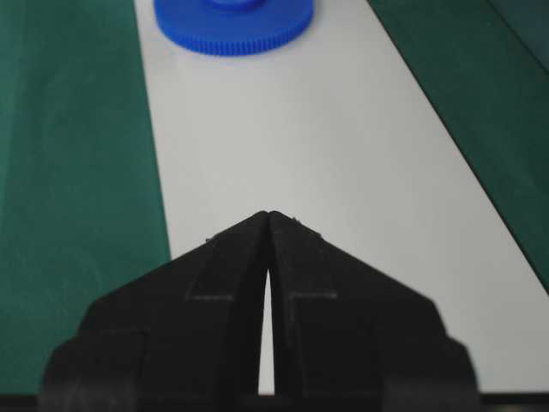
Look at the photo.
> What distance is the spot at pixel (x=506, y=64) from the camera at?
Approximately 44.2 centimetres.
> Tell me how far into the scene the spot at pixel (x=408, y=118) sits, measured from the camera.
Close to 41.6 centimetres.
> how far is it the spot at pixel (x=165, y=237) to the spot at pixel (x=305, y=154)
Estimated: 11.7 centimetres.
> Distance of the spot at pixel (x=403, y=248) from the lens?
Around 35.0 centimetres.
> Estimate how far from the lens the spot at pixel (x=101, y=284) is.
Looks like 35.9 centimetres.
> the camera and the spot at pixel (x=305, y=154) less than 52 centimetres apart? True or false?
True.
